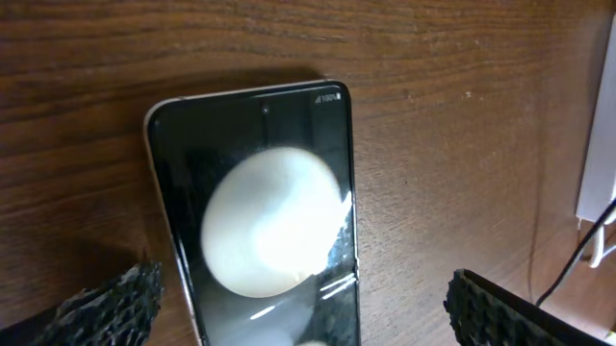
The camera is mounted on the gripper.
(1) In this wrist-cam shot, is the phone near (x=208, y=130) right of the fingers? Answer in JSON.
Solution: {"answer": false}
